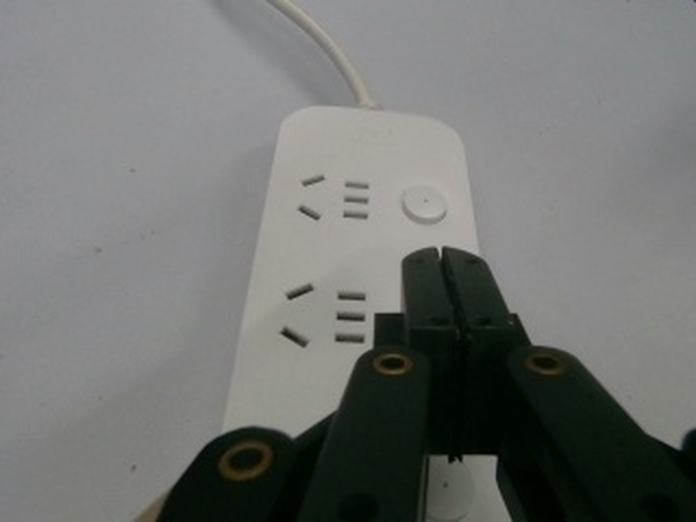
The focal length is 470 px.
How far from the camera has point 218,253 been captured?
0.173 m

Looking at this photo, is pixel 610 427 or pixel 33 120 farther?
pixel 33 120

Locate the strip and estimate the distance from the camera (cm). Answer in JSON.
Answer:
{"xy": [359, 233], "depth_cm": 14.4}

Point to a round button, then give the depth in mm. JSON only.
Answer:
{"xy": [423, 203], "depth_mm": 151}

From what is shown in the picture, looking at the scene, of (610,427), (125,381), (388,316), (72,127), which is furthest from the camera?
(72,127)

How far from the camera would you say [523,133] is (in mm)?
225

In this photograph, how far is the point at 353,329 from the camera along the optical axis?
126 mm

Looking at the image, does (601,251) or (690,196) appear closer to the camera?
(601,251)

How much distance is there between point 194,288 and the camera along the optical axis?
0.541ft

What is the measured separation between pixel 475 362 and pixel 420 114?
178 millimetres

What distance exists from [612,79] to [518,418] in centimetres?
26.5

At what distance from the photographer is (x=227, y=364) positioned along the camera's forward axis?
0.150 metres

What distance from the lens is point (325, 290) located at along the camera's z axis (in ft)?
0.434

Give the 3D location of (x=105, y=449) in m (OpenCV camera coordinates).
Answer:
(-0.066, 0.051, 0.135)

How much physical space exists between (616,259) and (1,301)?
221mm

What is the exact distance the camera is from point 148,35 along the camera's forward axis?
24.5 centimetres

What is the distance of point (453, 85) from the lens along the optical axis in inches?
9.56

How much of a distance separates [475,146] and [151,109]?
14.6 cm

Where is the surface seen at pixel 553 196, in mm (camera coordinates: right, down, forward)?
(91, -29, 202)
